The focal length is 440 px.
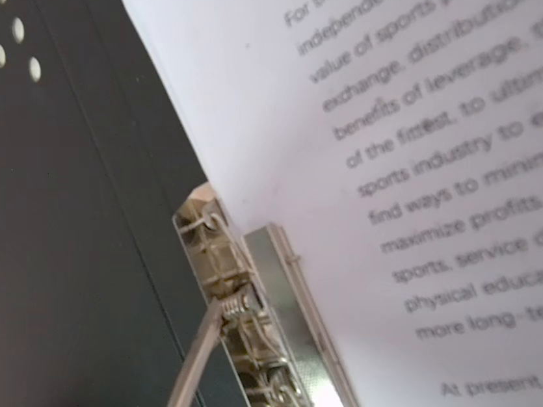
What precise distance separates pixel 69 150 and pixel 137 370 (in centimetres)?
8.1

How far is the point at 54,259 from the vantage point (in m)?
0.163

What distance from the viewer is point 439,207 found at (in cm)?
10.5

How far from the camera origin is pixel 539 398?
0.105m

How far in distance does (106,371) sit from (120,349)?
0.61 inches

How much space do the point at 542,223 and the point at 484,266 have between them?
0.012m

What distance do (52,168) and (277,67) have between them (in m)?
0.094

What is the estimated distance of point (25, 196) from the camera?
0.534 ft

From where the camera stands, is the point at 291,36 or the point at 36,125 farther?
the point at 36,125

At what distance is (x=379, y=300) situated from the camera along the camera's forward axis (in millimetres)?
113

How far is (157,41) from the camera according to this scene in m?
0.124

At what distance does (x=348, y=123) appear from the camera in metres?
0.109

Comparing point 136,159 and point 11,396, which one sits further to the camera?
point 11,396

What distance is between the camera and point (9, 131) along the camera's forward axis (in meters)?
0.160

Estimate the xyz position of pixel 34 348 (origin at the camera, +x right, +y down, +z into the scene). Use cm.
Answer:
(-11.1, 6.4, 18.1)

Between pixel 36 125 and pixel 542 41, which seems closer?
pixel 542 41

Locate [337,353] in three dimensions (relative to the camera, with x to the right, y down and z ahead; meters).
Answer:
(0.016, 0.037, 0.120)
